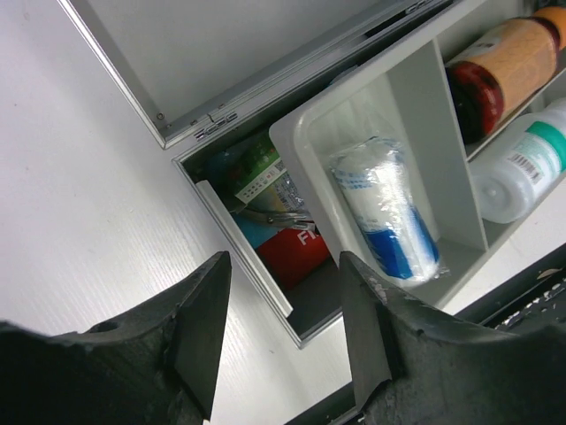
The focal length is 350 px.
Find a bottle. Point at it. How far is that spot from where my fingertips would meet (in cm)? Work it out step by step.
Where the fingertips would meet: at (282, 256), depth ≈ 14.9 cm
Bottle: at (493, 75), depth ≈ 17.8 cm
Forward = object depth − fingertip depth = 17.8 − 14.9 = 2.9 cm
Right of the fingertips ≈ 11.0 cm
Down from the fingertips ≈ -9.0 cm
Distance = √(forward² + right² + down²) = √(2.9² + 11.0² + (-9.0)²) = 14.5 cm
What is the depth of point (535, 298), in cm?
42.8
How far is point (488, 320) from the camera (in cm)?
42.0
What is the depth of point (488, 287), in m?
0.415
